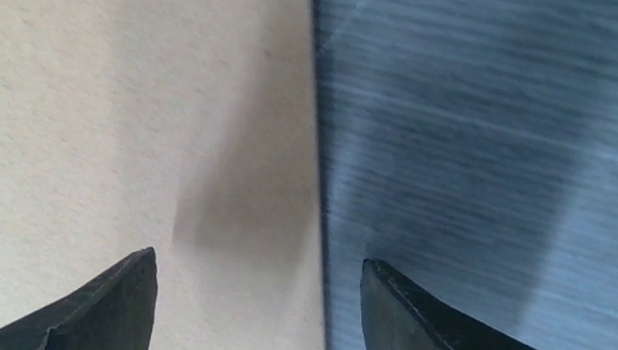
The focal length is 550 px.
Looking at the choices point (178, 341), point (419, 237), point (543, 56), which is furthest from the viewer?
point (178, 341)

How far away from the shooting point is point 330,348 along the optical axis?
0.540ft

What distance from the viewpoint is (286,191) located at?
0.497ft

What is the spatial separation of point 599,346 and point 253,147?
0.104 m

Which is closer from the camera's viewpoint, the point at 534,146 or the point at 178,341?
the point at 534,146

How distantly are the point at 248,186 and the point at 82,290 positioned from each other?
0.057 m

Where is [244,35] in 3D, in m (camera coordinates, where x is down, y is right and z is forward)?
(-0.035, -0.017, 0.140)

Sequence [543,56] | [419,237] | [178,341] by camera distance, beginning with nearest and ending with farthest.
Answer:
[543,56], [419,237], [178,341]

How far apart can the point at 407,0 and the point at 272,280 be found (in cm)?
8.5

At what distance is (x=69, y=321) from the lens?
0.090m

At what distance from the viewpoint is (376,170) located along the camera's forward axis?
14.3 cm

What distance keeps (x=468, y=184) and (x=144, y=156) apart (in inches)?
3.59

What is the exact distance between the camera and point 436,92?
13.3 cm

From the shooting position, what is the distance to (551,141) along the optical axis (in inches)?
5.11

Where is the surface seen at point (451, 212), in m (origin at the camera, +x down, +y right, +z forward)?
(0.010, 0.036, 0.141)

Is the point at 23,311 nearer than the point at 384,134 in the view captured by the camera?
No

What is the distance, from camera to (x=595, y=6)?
0.391 ft

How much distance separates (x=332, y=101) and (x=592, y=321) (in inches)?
3.38

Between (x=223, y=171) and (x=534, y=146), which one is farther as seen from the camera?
(x=223, y=171)

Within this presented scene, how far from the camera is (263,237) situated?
0.158 m

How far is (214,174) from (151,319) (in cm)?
4.4

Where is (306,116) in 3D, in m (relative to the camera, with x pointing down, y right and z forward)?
(-0.015, -0.001, 0.143)

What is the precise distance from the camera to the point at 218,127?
5.92 inches
